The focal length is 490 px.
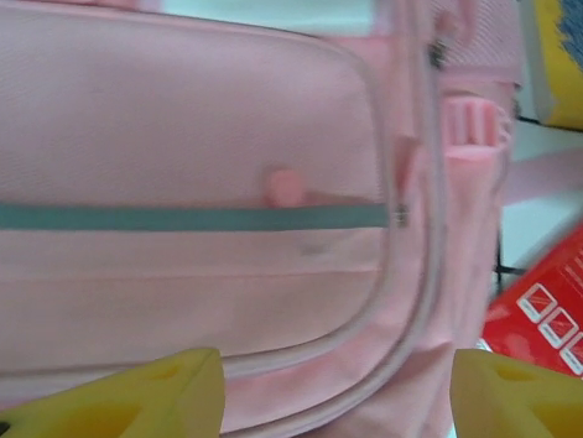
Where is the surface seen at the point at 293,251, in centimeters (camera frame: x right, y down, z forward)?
(0.1, 1.3, 20.0)

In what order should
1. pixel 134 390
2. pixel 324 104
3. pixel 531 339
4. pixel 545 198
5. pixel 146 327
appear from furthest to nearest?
1. pixel 545 198
2. pixel 531 339
3. pixel 324 104
4. pixel 146 327
5. pixel 134 390

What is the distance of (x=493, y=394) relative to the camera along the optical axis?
72 millimetres

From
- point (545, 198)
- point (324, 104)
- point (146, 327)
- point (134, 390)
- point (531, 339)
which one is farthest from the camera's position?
point (545, 198)

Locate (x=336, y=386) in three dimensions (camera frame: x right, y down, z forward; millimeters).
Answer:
(17, 64, 191)

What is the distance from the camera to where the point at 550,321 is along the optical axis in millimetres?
251

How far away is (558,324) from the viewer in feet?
0.823

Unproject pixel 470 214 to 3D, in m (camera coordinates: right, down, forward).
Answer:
(0.085, -0.002, 0.225)

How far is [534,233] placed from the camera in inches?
10.78

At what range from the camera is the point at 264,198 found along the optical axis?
203 millimetres

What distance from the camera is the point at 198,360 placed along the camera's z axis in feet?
0.286

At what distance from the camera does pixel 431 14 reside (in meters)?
0.251

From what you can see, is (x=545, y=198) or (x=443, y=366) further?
(x=545, y=198)

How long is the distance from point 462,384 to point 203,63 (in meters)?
0.165

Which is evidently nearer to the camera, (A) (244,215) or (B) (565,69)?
(A) (244,215)

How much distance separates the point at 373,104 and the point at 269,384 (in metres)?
0.127

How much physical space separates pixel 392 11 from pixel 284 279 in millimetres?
145

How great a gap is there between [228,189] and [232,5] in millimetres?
88

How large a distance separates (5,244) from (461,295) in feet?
0.597

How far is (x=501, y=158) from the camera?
23.8 centimetres

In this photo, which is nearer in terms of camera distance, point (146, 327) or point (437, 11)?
point (146, 327)

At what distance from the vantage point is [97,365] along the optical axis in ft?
0.593
